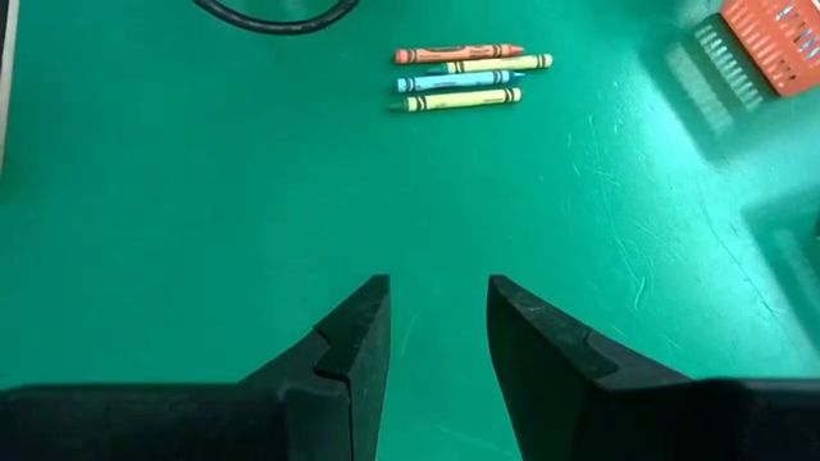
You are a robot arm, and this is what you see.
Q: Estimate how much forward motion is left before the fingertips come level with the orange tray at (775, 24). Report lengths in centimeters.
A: 24.2 centimeters
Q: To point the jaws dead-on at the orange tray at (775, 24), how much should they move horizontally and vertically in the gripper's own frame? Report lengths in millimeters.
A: 260 millimeters to the right, then 88 millimeters up
